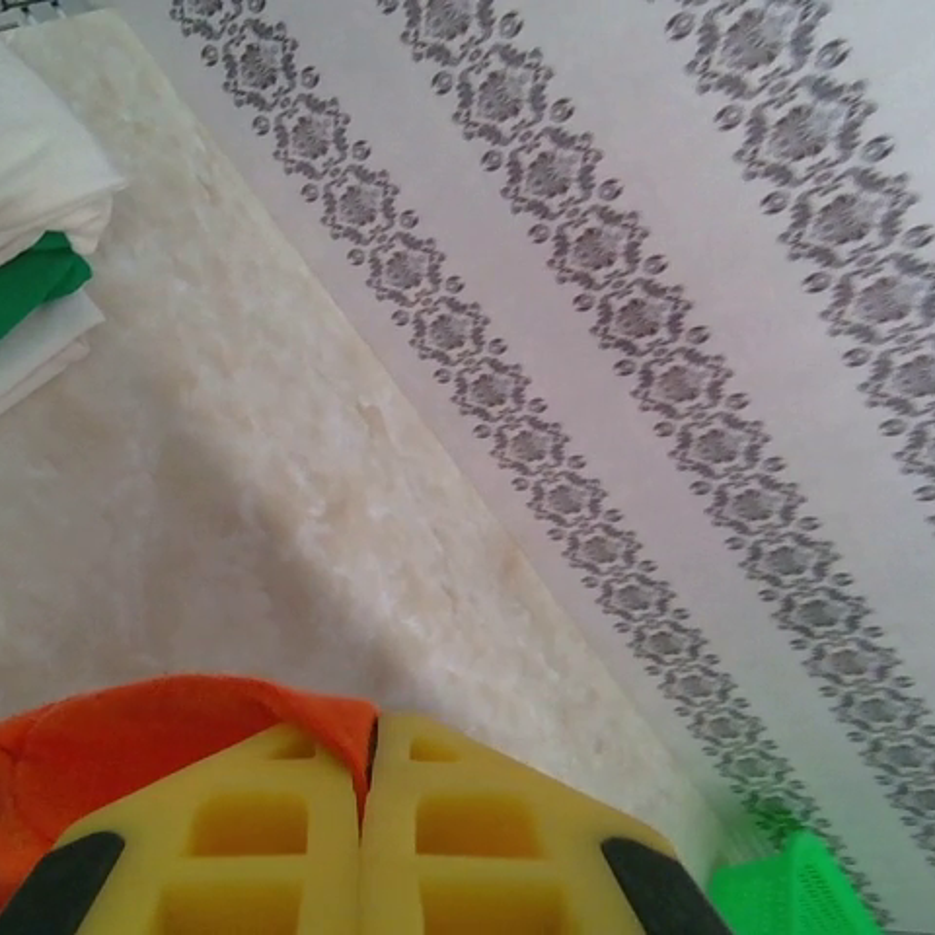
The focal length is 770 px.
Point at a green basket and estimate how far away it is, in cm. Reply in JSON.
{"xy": [795, 891], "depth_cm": 67.2}
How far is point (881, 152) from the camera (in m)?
0.430
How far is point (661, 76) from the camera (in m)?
0.453
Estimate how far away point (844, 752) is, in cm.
69.7
